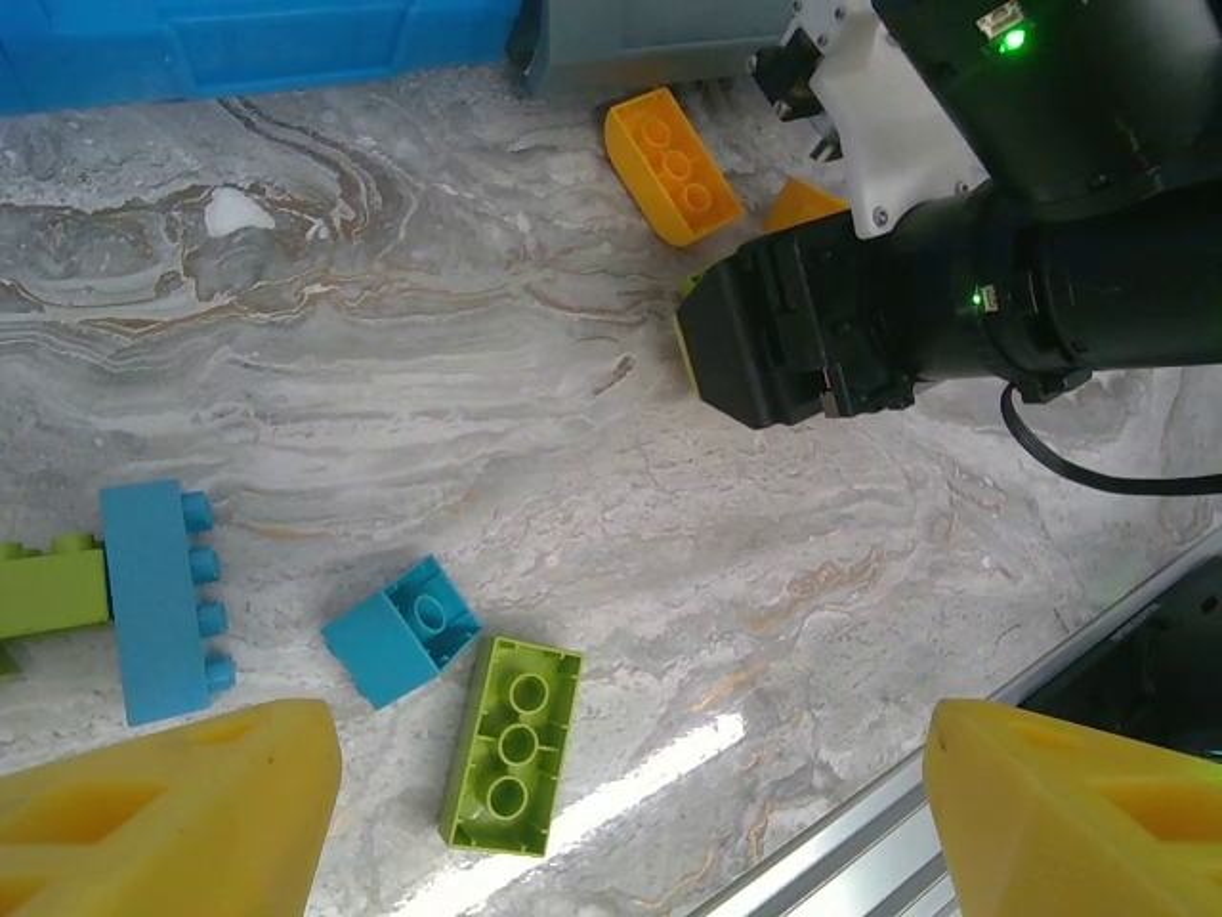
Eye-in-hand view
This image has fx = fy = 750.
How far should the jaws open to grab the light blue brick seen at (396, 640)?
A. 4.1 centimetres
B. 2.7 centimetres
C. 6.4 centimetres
A
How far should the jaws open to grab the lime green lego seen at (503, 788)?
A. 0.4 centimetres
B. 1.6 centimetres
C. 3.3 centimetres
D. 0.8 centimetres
C
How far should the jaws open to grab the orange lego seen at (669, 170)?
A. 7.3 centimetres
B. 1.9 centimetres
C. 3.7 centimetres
C
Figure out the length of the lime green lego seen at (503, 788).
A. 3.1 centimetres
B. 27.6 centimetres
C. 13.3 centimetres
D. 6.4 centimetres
D
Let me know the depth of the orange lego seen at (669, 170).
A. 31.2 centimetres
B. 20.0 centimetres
A
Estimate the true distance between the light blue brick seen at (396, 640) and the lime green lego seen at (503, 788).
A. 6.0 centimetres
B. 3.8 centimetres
A
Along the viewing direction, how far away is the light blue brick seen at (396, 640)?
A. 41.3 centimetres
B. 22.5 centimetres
B
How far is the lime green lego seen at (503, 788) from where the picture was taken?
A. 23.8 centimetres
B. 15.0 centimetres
A
